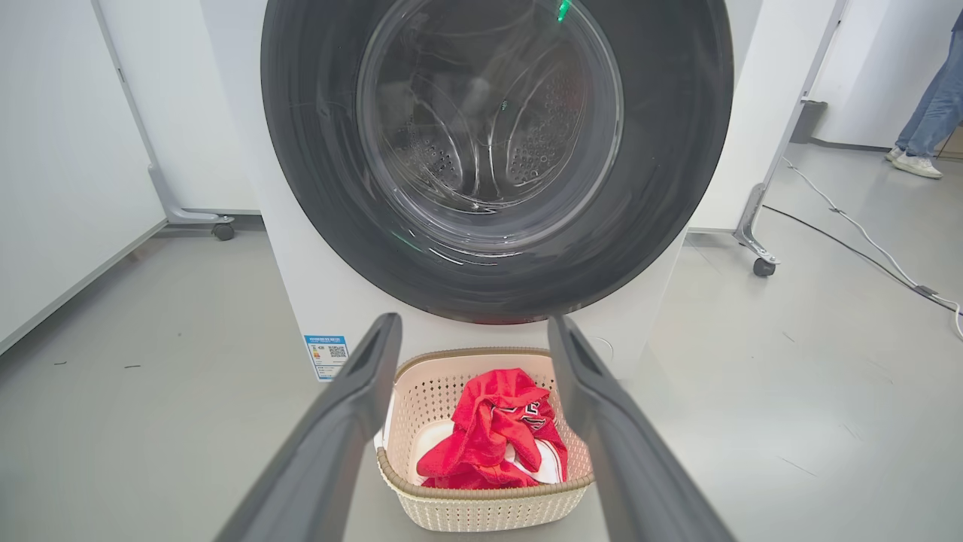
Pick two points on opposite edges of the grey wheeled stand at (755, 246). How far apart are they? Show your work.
Real span ≈ 23.7 cm
Edge pixels: (748, 199), (761, 277)
Apparent span = √((761 - 748)² + (277 - 199)²) = 79 px
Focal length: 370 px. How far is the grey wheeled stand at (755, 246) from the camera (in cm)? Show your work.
Distance from the camera = focal length · real span / apparent span = 370 · 23.7 / 79 = 111.0 cm
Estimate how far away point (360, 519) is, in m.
0.482
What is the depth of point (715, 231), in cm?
116.1
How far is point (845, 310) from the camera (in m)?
0.937
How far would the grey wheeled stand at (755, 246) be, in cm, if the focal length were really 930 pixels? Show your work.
Distance from the camera = focal length · real span / apparent span = 930 · 23.7 / 79 = 279.0 cm
